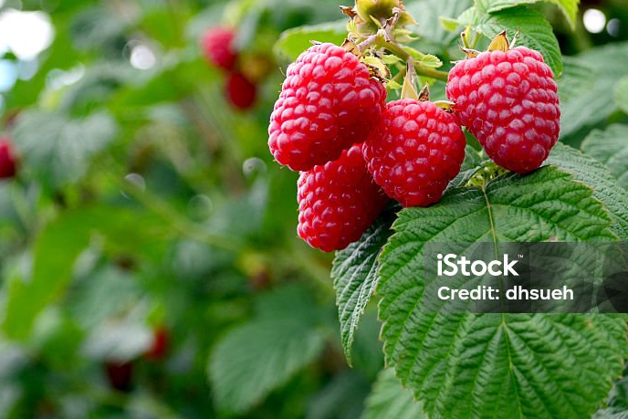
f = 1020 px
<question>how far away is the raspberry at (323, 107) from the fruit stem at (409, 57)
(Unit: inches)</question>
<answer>1.0</answer>
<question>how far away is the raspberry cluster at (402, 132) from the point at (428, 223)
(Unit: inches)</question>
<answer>0.7</answer>
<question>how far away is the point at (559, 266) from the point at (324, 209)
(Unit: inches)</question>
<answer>1.8</answer>
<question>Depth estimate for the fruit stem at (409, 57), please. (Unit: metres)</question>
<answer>0.203</answer>
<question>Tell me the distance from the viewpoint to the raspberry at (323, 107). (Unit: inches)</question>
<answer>7.4</answer>
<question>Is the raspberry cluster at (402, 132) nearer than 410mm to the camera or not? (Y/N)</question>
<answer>Y</answer>
